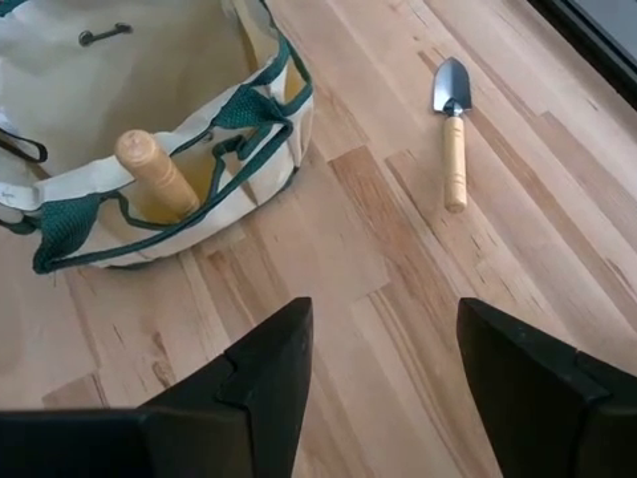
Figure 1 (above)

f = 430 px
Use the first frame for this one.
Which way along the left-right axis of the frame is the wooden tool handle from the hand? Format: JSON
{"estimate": "left"}
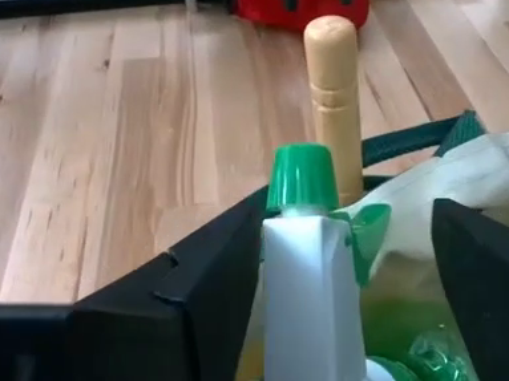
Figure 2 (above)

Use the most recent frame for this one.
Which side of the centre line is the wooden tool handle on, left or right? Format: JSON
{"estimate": "right"}
